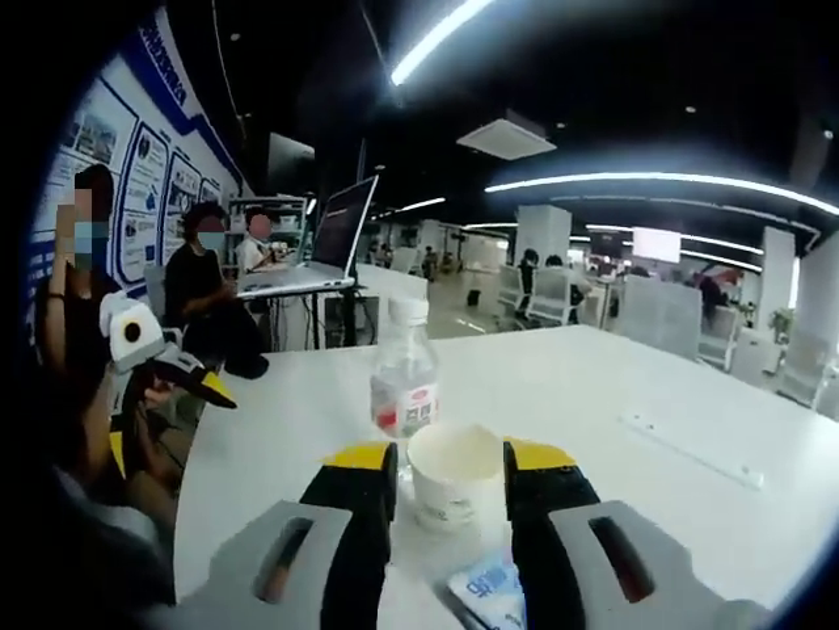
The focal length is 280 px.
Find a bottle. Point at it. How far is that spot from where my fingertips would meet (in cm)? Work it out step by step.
Where the fingertips would meet: at (467, 433), depth ≈ 12.8 cm
Bottle: at (403, 381), depth ≈ 21.1 cm
Ahead = object depth - fingertip depth = 21.1 - 12.8 = 8.3 cm
Right of the fingertips ≈ -4.3 cm
Down from the fingertips ≈ -0.8 cm
Distance = sqrt(ahead^2 + right^2 + down^2) = sqrt(8.3^2 + (-4.3)^2 + (-0.8)^2) = 9.4 cm
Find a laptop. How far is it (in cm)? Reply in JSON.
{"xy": [321, 281], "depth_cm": 54.8}
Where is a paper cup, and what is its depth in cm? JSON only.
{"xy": [455, 460], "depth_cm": 17.3}
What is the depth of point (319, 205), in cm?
131.5
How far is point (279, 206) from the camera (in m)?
4.073
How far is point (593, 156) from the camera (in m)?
2.980
